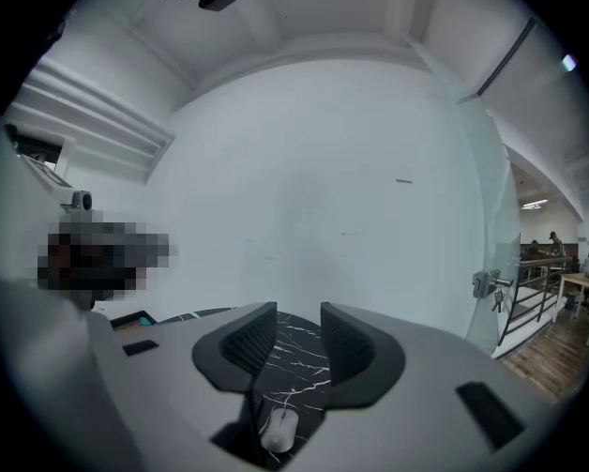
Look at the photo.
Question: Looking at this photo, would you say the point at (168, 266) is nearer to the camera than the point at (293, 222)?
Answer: no

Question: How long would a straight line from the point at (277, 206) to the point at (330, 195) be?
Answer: 27.0 cm

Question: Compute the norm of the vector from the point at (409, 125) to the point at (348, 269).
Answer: That's roughly 87.0 cm.

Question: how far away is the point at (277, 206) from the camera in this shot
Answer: I'd estimate 70.8 cm.

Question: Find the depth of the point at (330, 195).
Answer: Its depth is about 64.3 cm.

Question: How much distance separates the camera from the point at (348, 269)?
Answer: It's roughly 61.7 cm from the lens.

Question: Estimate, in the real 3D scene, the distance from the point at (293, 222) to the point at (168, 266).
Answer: Approximately 112.3 cm.

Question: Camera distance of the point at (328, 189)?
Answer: The depth is 64.6 cm.

